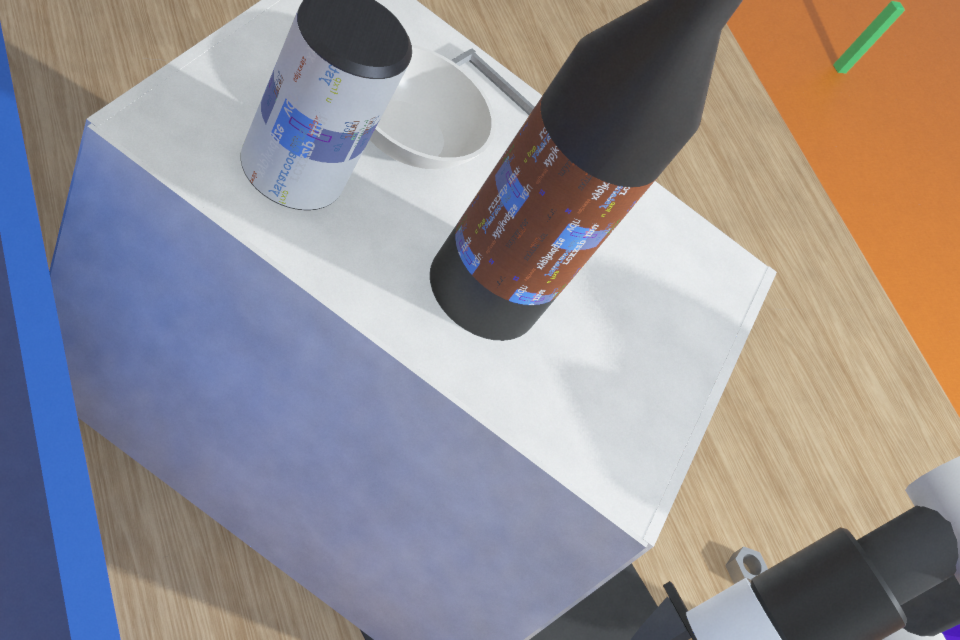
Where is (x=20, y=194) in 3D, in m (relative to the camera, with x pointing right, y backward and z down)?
(-0.243, -0.590, -0.066)

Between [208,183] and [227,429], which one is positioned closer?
[208,183]

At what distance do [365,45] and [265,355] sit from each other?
210 mm

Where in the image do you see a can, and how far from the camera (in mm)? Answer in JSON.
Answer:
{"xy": [324, 100], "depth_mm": 602}

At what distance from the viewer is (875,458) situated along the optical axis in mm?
1225

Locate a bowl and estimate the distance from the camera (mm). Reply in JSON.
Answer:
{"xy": [435, 115], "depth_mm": 772}

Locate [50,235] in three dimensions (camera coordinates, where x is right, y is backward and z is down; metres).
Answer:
(-0.359, -0.931, -0.071)

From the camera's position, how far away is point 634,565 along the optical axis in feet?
3.285

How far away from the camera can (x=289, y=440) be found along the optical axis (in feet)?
2.438

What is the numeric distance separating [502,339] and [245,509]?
0.863 feet

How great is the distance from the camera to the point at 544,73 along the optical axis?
4.457ft

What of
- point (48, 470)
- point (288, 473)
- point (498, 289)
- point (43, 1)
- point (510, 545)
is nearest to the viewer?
point (48, 470)

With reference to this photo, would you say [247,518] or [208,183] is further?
[247,518]

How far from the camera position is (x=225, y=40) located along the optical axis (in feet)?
2.401

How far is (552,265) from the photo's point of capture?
628mm

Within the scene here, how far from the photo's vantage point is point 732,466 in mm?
1123

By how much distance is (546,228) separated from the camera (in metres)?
0.606

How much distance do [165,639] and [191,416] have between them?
6.29 inches

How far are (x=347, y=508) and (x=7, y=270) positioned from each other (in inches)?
11.49
